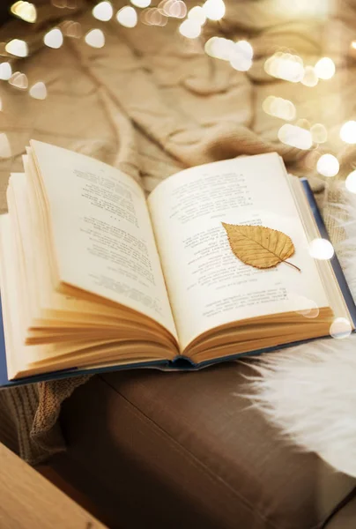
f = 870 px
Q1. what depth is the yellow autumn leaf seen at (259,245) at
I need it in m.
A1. about 0.813 m

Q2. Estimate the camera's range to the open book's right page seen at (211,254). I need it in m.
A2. about 0.809 m

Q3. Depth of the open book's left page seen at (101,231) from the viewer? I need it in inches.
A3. about 31.0 in

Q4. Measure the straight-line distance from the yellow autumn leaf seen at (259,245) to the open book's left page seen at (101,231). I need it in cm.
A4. about 14.8 cm

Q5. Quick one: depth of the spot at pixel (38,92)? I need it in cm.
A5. about 105.4 cm

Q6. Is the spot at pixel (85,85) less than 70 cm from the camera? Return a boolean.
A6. false

